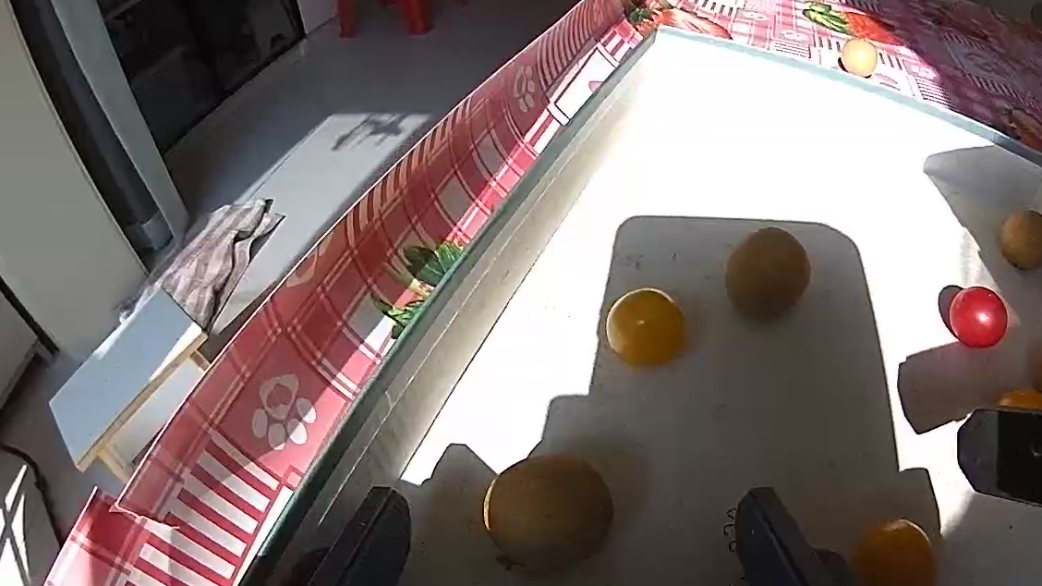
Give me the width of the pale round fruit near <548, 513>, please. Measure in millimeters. 26 mm
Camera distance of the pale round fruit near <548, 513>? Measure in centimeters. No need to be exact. 11 cm
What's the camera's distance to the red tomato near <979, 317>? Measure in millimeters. 150 mm
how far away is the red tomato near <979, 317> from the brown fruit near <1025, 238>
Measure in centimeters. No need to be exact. 7 cm
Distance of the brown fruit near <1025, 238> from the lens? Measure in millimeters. 178 mm
